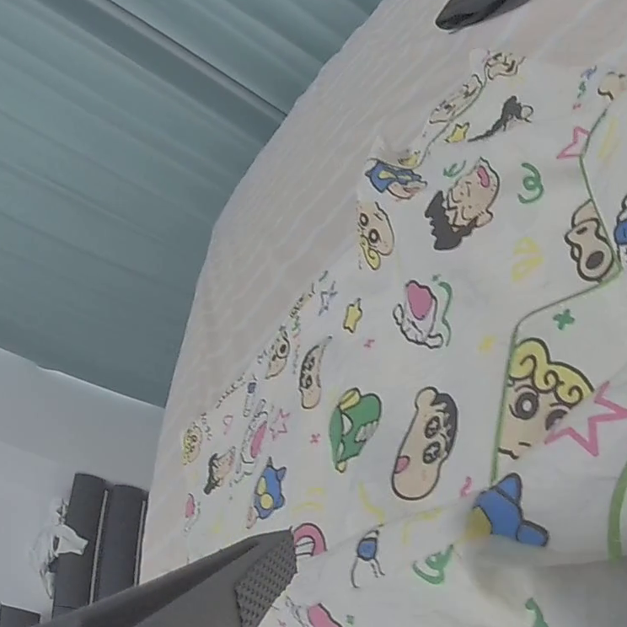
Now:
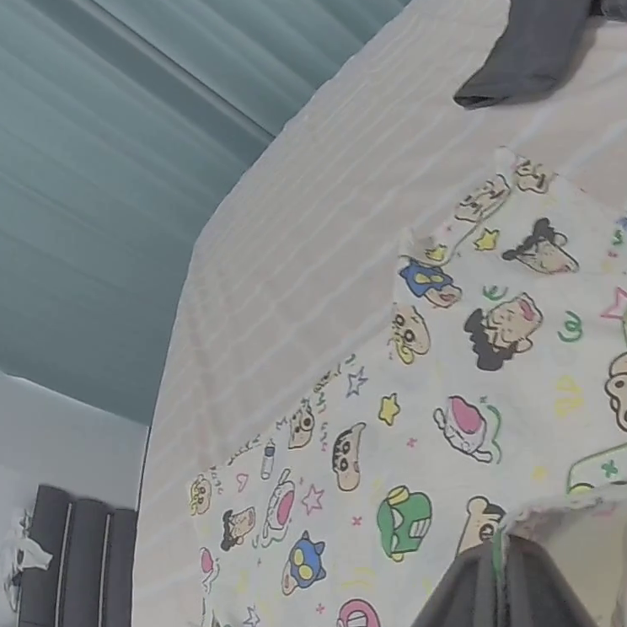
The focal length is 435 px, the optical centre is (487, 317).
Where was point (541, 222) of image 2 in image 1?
[509, 102]
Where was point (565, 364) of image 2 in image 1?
[525, 226]
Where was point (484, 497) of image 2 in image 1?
[433, 387]
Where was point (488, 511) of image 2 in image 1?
[436, 401]
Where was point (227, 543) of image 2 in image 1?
[209, 487]
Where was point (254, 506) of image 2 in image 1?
[234, 445]
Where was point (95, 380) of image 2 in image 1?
[129, 369]
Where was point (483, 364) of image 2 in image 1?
[440, 244]
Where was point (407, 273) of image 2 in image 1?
[373, 172]
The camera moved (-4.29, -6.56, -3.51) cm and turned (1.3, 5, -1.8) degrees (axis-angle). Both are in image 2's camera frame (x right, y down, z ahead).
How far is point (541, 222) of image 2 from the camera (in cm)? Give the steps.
Same point in image 1: (509, 102)
Lens distortion: too large to triangulate
Estimated depth ≈ 30.0 cm
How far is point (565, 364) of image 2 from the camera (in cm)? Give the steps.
Same point in image 1: (525, 226)
Lens distortion: small
With the camera's turn undone = (525, 226) rotated by (-1.3, -5, 1.8) degrees = (490, 237)
Disparity in y = 237 - 364 = -127 px
Pixels from centre = 237 - 317 = -80 px
Depth = (focal length * move down - pixels from centre * move ahead) / disparity = (435 * (-6.56) - (-80) * (-3.51)) / (-127) = (-2853.6 - 280.8) / (-127) = -3134.4 / (-127) = 24.7 cm
